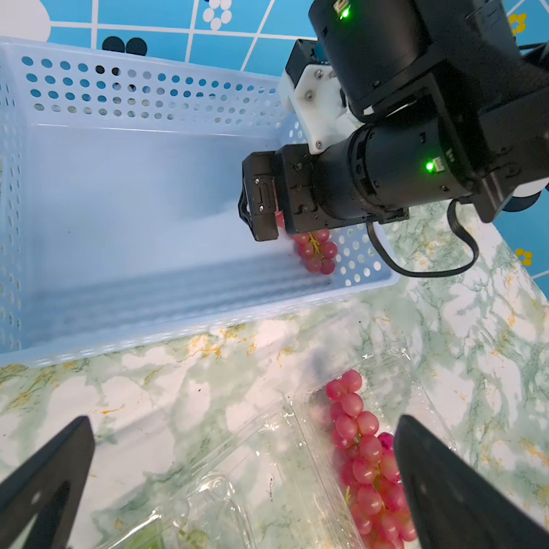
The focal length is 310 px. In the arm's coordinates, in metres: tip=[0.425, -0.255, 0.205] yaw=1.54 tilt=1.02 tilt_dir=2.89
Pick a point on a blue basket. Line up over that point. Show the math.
Blue basket: at (111, 256)
Where the gripper would land: (160, 440)
Error right in the image: about -0.065 m
Error up in the image: about 0.144 m
Image right, in the arm's axes = (cos(yaw), sin(yaw)) = (cos(1.54), sin(1.54)) = (0.031, 1.000)
Image up, in the arm's axes = (-sin(yaw), cos(yaw)) = (-1.000, 0.031)
Move = error right * image right + error up * image up = -0.065 * (0.031, 1.000) + 0.144 * (-1.000, 0.031) = (-0.146, -0.061) m
Target = tip + move = (0.425, -0.255) + (-0.146, -0.061) = (0.279, -0.316) m
Distance to move = sqrt((-0.146)^2 + (-0.061)^2) = 0.158 m
Lined up already (within 0.02 m)? 0.158 >= 0.02, so no
